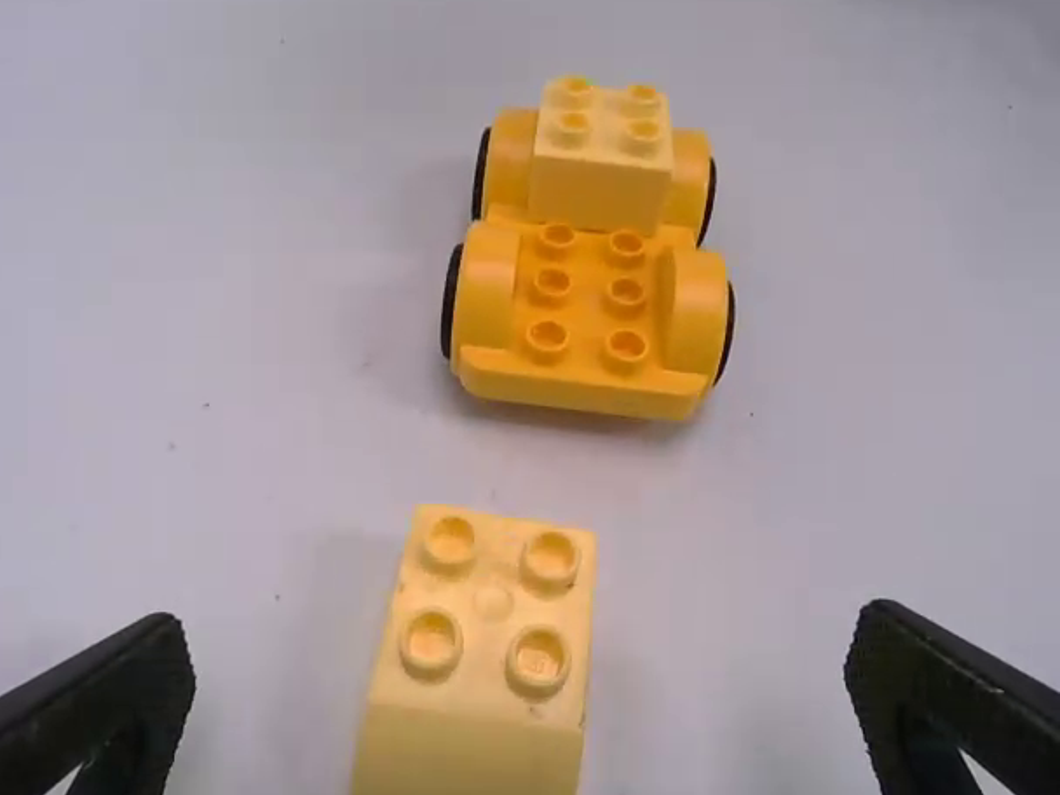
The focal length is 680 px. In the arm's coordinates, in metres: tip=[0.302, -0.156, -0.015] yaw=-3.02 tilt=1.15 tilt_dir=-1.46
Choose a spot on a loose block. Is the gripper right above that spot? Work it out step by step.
Loose block: pixel (476, 726)
Going straight down, the gripper lands at: (520, 654)
Error right in the picture ≈ -0.006 m
Error up in the picture ≈ -0.009 m
Picture right, in the arm's axes = (cos(yaw), sin(yaw)) = (cos(-3.02), sin(-3.02)) = (-0.993, -0.121)
Picture up, in the arm's axes = (-sin(yaw), cos(yaw)) = (0.121, -0.993)
Move = error right × picture right + error up × picture up = -0.006 × (-0.993, -0.121) + (-0.009) × (0.121, -0.993) = (0.005, 0.010) m
Target = tip + move = (0.302, -0.156) + (0.005, 0.010) = (0.307, -0.146) m
Length of the move = √(0.005² + 0.010²) = 0.011 m
Lined up (within 0.02 m)? 0.011 < 0.02, so yes
